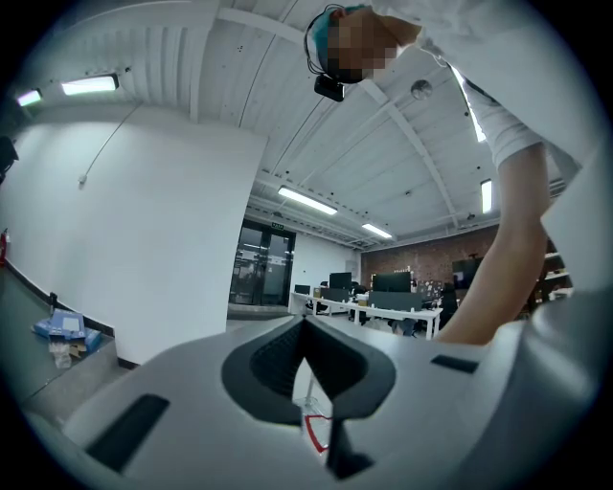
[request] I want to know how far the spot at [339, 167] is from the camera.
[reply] The spot at [339, 167] lies at roughly 205.2 cm from the camera.
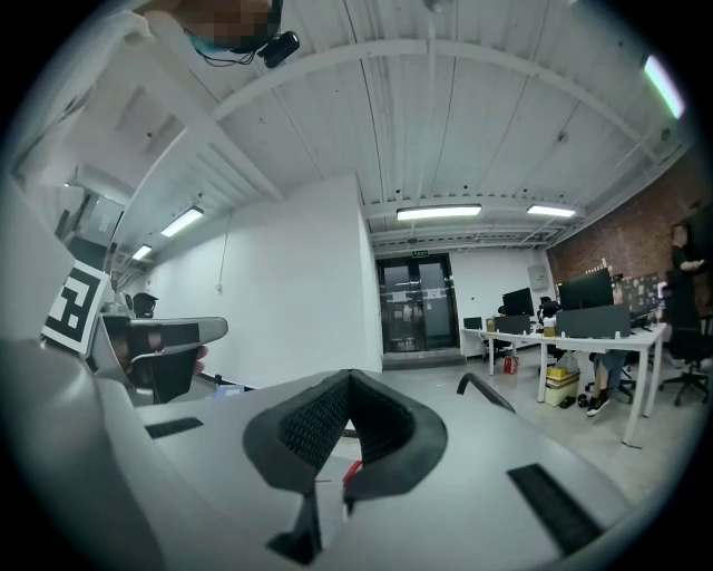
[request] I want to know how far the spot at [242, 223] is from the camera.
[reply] The spot at [242, 223] lies at roughly 193.9 cm from the camera.
